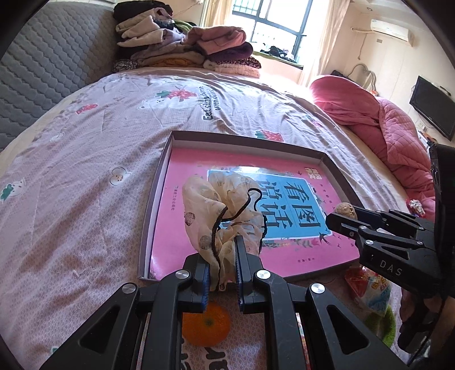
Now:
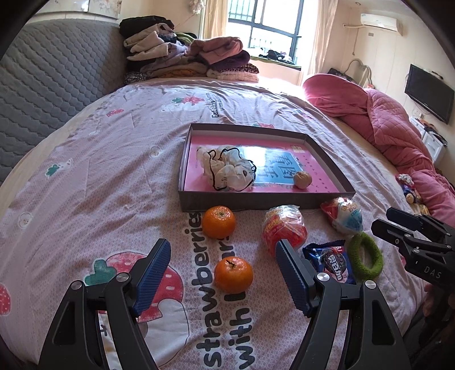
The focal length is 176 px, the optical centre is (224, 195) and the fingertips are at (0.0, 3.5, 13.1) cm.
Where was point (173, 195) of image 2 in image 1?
[136, 260]
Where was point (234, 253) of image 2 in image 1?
[226, 362]
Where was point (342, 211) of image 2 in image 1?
[372, 289]
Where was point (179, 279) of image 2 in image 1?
out of view
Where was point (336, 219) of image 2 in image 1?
[362, 297]
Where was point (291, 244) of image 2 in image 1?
out of view
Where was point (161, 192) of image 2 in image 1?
[119, 256]
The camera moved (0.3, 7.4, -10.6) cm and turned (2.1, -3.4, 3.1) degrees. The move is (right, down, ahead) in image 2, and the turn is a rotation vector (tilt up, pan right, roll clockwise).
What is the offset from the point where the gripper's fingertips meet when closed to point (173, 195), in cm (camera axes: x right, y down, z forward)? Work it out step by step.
In image 1: (136, 260)
Lens distortion: too large to triangulate
Estimated depth ≈ 25.5 cm
Right of the camera ≈ -7.7 cm
Down from the camera ≈ 0.0 cm
Offset = (right, down, depth) - fingertips = (-7.7, 0.0, 25.5) - (0.0, 3.5, 13.1) = (-7.7, -3.5, 12.4) cm
Between the fingers? no
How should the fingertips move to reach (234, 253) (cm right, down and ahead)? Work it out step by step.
In image 1: (226, 362)
Lens distortion: too large to triangulate
Estimated depth ≈ 19.6 cm
Right of the camera ≈ 1.1 cm
Down from the camera ≈ 6.7 cm
Offset = (right, down, depth) - fingertips = (1.1, 6.7, 19.6) - (0.0, 3.5, 13.1) = (1.1, 3.2, 6.5) cm
Between the fingers? no
